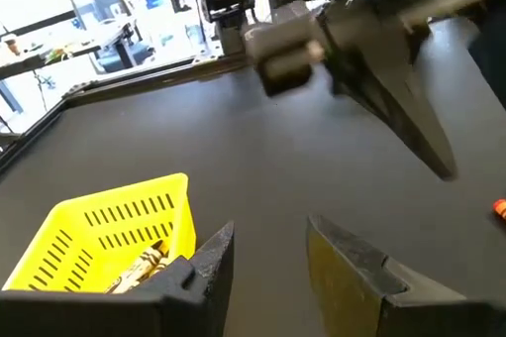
Query: To get the yellow basket at (101, 227) out of the picture by the shortest sideways route, do I slide it right or left?
Result: left
Query: Suppose you stand behind the camera facing the same way. Which shoulder, left or right, is the orange crayon at (505, 210) farther from?
Result: left
Query: Pulling the orange crayon at (505, 210) to centre it in the picture: is the leading edge its left or right side?
Result: left
